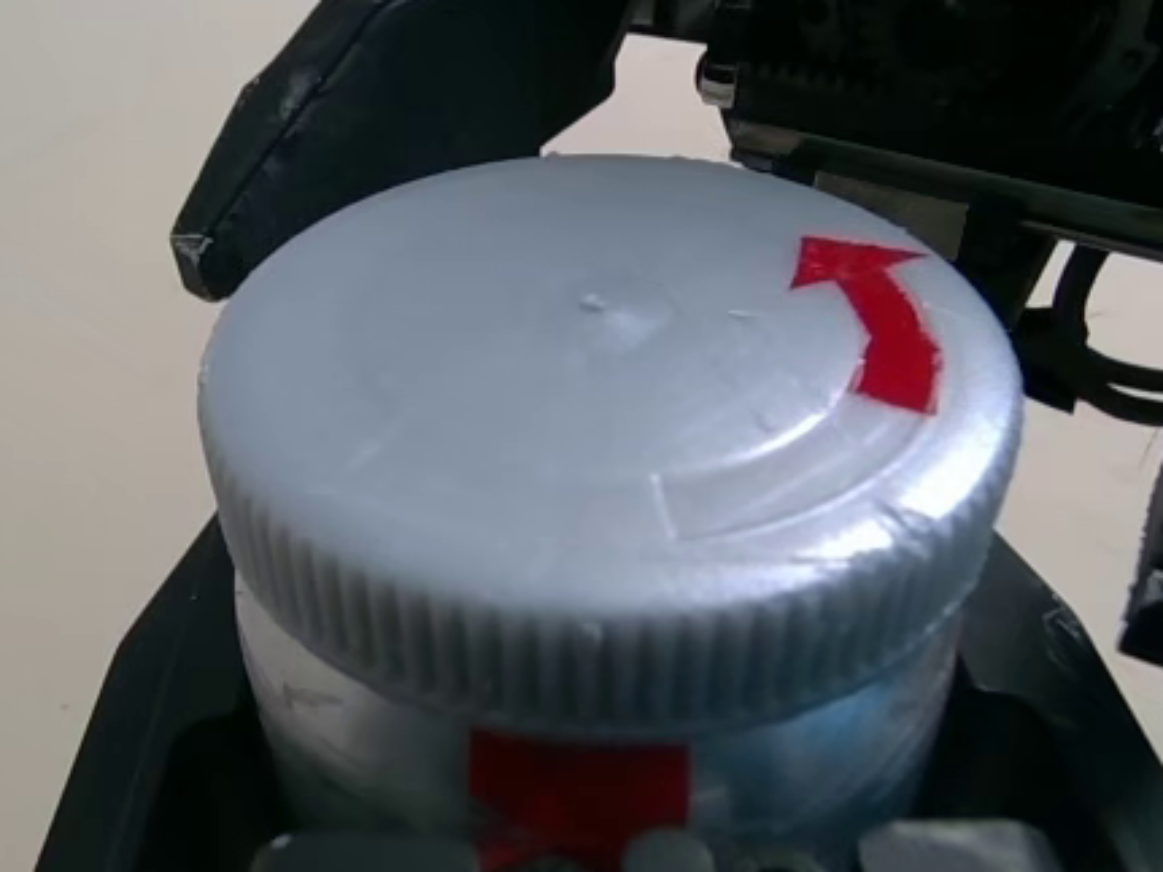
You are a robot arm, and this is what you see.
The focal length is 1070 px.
(1) In the picture, would the grey cap at (x=594, y=446) be moved right or left to get to the red arrow?
1. left 2. right
Solution: 2.
(2) Is the grey cap at (x=594, y=446) small enough across to fit between gripper fingers set to 20 mm?
1. No 2. Yes
Solution: 1.
